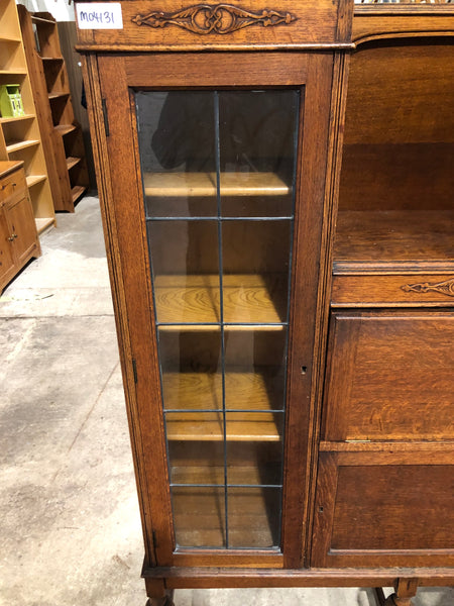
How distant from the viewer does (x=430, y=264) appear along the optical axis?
101 cm

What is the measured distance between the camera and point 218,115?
0.91 meters

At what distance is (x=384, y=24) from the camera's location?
1106mm

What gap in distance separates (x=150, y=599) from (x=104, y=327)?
1.92 meters

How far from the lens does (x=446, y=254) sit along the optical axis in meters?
1.06

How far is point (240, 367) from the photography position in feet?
3.87

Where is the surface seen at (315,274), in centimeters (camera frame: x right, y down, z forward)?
(19, -6, 99)

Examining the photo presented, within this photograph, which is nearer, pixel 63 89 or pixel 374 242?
pixel 374 242

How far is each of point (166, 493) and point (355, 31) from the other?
1.25 metres

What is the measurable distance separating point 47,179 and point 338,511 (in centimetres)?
444

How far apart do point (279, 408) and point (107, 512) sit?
3.47ft

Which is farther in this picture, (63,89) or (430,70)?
(63,89)

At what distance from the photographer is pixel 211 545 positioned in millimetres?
1331

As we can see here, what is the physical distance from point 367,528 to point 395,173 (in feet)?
3.29

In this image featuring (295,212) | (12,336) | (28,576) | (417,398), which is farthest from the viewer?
(12,336)

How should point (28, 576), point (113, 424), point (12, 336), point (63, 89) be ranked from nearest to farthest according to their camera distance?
1. point (28, 576)
2. point (113, 424)
3. point (12, 336)
4. point (63, 89)

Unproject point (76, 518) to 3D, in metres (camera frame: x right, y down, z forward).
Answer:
(-0.59, 0.84, 1.81)

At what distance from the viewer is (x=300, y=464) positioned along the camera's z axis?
1.20 metres

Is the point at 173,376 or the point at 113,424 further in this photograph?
the point at 113,424

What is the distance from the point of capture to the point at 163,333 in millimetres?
1102

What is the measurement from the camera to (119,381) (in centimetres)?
257

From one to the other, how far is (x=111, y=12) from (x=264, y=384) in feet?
2.83

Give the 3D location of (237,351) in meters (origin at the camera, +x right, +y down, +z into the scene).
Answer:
(0.03, 0.12, 1.16)
